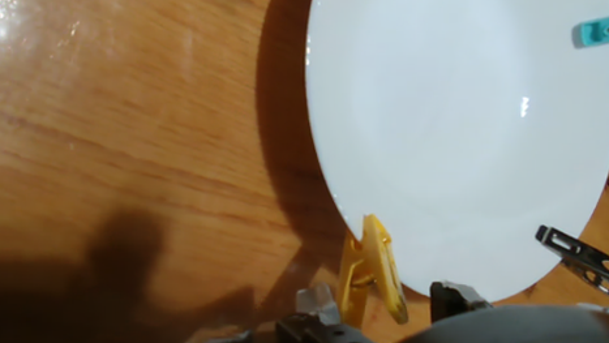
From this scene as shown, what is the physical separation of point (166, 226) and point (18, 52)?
80mm

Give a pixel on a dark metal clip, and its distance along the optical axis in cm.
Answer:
(584,260), 29.8 cm

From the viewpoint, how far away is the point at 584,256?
0.299 meters

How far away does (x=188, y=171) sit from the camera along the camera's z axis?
22.9 centimetres

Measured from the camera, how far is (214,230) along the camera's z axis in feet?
0.776

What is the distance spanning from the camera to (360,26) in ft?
0.837

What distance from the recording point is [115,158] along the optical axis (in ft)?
0.699

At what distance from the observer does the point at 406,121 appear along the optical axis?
280 millimetres

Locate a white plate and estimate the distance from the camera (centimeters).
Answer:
(455,99), 29.7 centimeters

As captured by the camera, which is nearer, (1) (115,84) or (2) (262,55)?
(1) (115,84)

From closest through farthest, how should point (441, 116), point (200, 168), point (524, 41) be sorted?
point (200, 168) < point (441, 116) < point (524, 41)

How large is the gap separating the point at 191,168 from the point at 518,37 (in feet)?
0.628

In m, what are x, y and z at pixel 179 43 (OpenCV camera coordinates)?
(-0.048, -0.049, 0.224)

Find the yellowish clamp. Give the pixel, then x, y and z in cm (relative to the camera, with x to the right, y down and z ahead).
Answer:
(371, 271), at (2.5, 3.8, 22.5)

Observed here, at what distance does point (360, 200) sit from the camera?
24.4 centimetres

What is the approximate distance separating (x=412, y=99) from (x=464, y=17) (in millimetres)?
53

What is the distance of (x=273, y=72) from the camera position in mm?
247

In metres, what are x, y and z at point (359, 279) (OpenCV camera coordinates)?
(0.020, 0.041, 0.223)

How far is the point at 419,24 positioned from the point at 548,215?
0.122 m

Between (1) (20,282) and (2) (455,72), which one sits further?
(2) (455,72)
